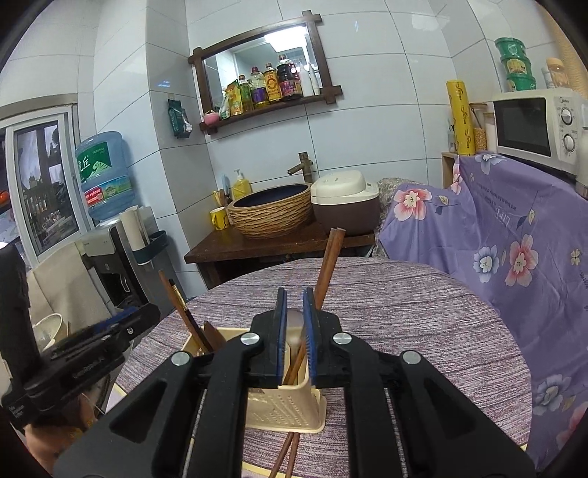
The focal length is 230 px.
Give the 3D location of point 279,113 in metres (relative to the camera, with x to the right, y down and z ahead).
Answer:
(-0.079, -0.639, 1.034)

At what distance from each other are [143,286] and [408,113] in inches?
59.49

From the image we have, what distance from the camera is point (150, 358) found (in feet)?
1.216

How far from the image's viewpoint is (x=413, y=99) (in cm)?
87.8

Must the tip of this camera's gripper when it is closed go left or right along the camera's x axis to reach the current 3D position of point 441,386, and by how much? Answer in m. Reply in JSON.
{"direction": "right", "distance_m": 0.044}

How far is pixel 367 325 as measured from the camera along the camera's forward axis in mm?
374

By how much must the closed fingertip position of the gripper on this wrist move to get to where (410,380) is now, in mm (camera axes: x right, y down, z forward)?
(35, 8, -76)

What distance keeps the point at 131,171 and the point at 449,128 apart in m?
1.644

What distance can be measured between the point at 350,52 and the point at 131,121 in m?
1.122

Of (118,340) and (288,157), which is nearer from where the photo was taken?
(118,340)

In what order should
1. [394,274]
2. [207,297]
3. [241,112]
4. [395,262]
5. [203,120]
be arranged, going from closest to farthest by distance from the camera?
[394,274] → [395,262] → [207,297] → [241,112] → [203,120]

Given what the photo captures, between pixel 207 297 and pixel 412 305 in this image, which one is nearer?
pixel 412 305

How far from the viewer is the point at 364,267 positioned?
54.5cm

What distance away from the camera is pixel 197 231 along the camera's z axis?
1.040 metres

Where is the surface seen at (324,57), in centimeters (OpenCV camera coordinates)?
(14.8, -88.9, 84.8)

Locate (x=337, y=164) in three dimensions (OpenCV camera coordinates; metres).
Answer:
(0.218, -0.375, 1.099)

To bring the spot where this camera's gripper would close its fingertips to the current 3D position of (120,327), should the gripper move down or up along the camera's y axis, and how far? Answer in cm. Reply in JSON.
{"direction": "down", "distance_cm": 2.8}

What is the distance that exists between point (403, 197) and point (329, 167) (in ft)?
1.659

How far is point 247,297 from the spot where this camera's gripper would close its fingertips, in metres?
0.442

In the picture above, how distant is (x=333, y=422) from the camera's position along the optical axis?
221mm

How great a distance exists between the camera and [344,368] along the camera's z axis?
0.067 metres

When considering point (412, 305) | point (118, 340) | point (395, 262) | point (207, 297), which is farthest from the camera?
point (207, 297)

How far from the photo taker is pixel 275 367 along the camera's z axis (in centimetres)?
6.7

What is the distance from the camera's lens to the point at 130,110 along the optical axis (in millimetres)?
728

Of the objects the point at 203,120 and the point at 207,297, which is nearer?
the point at 207,297

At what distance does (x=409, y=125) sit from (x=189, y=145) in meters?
1.131

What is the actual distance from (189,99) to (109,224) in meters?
0.782
